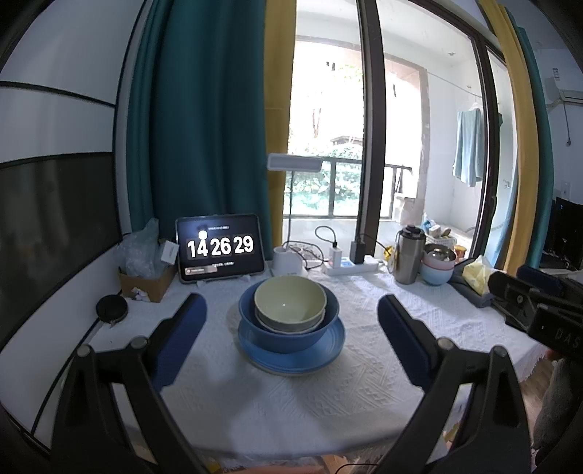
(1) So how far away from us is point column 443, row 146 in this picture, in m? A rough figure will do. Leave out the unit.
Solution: 2.05
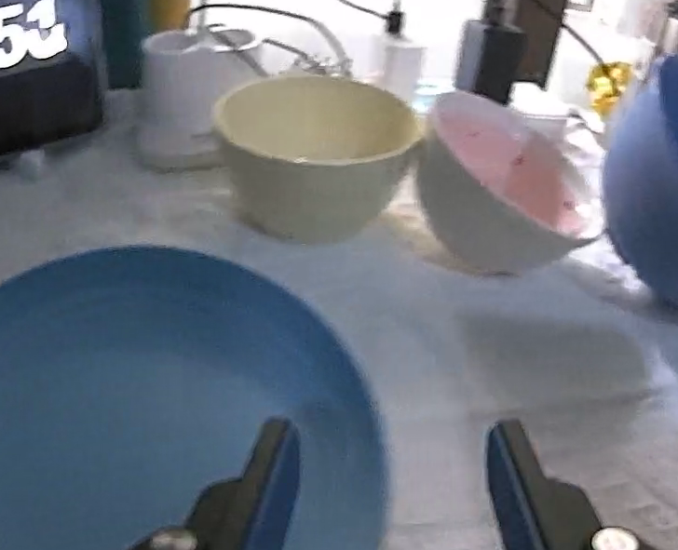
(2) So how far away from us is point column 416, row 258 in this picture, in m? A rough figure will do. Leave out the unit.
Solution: 0.33
